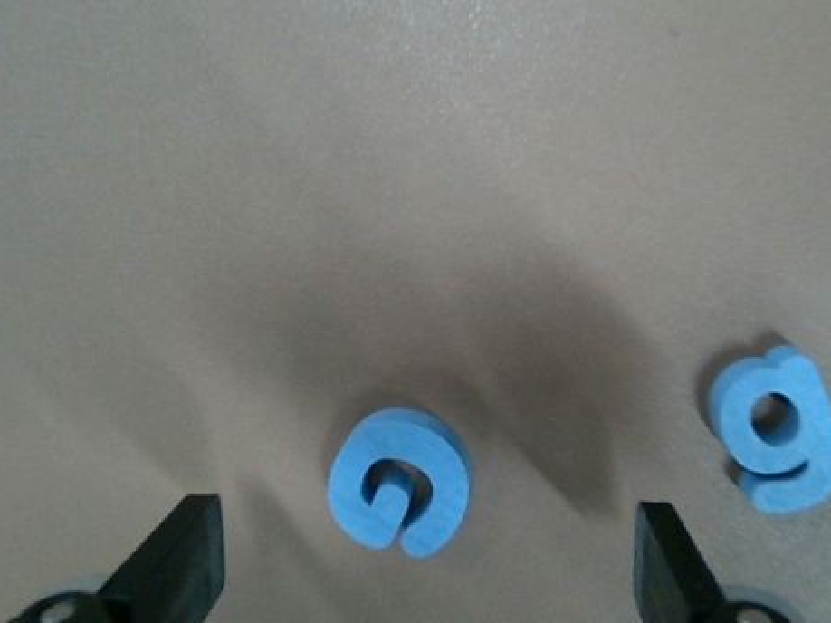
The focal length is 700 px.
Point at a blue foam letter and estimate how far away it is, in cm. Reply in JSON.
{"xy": [390, 437], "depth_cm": 15.6}
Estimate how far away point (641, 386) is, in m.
0.16
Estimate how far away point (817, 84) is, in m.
0.15
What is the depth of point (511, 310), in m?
0.16
